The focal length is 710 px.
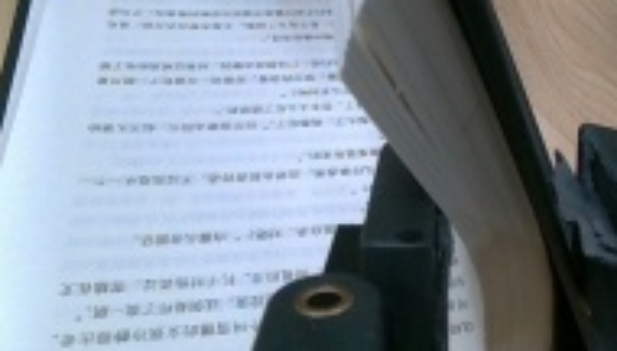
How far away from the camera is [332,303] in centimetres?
7.3

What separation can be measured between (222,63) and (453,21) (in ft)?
0.580

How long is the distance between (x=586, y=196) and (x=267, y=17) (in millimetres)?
182

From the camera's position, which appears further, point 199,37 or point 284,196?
point 199,37

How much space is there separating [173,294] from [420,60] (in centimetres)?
12.9

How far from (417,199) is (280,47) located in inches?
6.72

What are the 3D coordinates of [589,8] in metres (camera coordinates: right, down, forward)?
(0.122, -0.073, 0.289)

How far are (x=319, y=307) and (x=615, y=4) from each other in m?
0.270

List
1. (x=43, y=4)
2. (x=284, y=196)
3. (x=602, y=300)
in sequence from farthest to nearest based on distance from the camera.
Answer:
(x=43, y=4), (x=284, y=196), (x=602, y=300)

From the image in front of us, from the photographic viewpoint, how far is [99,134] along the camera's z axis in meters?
0.219

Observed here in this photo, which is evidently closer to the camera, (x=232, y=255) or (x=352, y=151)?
(x=232, y=255)

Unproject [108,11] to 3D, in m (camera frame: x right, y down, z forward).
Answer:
(-0.067, -0.057, 0.257)

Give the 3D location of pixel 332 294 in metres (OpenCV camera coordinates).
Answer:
(0.003, 0.012, 0.073)

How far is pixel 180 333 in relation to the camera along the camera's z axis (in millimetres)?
179

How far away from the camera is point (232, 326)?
180 millimetres

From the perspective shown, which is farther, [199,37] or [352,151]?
[199,37]

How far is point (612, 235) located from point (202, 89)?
169 mm

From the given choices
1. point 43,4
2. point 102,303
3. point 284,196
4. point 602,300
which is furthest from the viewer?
point 43,4

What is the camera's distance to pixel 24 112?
0.225 m

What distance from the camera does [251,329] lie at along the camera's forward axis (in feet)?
0.588

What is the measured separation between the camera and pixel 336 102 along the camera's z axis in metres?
0.230

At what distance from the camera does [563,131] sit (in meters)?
0.242

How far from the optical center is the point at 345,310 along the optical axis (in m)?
0.070
